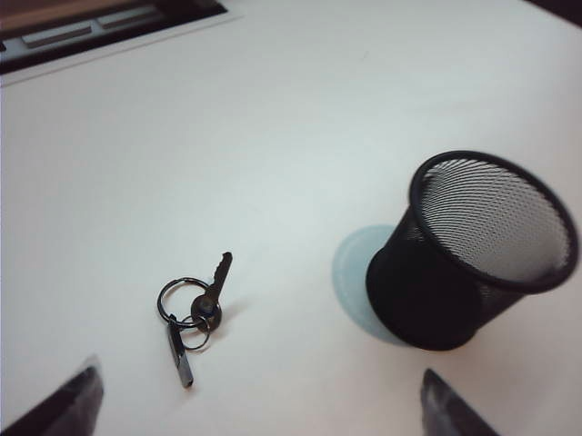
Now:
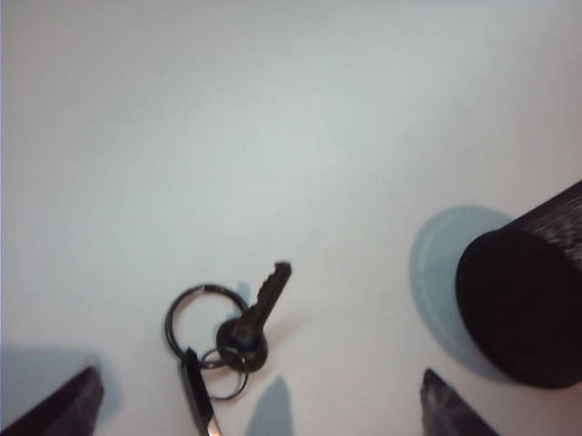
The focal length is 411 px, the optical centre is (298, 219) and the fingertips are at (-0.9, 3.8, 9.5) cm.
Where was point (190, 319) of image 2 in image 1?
[175, 300]
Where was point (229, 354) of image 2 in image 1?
[198, 319]
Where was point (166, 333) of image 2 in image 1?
[158, 305]
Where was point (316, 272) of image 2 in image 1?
[262, 270]
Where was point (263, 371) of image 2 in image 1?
[221, 333]
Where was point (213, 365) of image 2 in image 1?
[187, 325]
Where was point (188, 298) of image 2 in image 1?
[174, 287]
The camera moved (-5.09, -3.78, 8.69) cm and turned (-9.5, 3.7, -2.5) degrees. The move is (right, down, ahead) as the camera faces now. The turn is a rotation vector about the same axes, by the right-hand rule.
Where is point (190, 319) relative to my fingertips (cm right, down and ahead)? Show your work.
In image 1: (175, 300)
Lens distortion: small
Corrected for the turn = (175, 300) rotated by (9.5, -3.7, 2.5) degrees = (146, 226)
Parallax in y = 226 - 319 = -93 px
Pixels from centre = 226 - 219 = 7 px
Depth = (focal length * move down - pixels from centre * move ahead) / parallax = (411 * (-3.78) - 7 * 8.69) / (-93) = (-1553.58 - 60.83) / (-93) = -1614.41 / (-93) = 17.4 cm
Right of the camera = (x - centre x) * depth / focal length = (190 - 298) * 17.4 / 411 = -4.6 cm
Down from the camera = (y - centre y) * depth / focal length = (319 - 219) * 17.4 / 411 = 4.2 cm
From the fingertips = (right, down, depth) - fingertips = (-4.6, 4.2, 17.4) - (-0.9, 3.8, 9.5) = (-3.7, 0.4, 7.9) cm
Between the fingers? no
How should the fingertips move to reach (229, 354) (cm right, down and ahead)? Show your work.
In image 1: (198, 319)
Lens distortion: small
Corrected for the turn = (198, 319) rotated by (9.5, -3.7, 2.5) degrees = (169, 245)
Parallax in y = 245 - 354 = -109 px
Pixels from centre = 245 - 219 = 26 px
Depth = (focal length * move down - pixels from centre * move ahead) / parallax = (411 * (-3.78) - 26 * 8.69) / (-109) = (-1553.58 - 225.94) / (-109) = -1779.52 / (-109) = 16.3 cm
Right of the camera = (x - centre x) * depth / focal length = (229 - 298) * 16.3 / 411 = -2.7 cm
Down from the camera = (y - centre y) * depth / focal length = (354 - 219) * 16.3 / 411 = 5.4 cm
From the fingertips = (right, down, depth) - fingertips = (-2.7, 5.4, 16.3) - (-0.9, 3.8, 9.5) = (-1.8, 1.6, 6.8) cm
Between the fingers? no
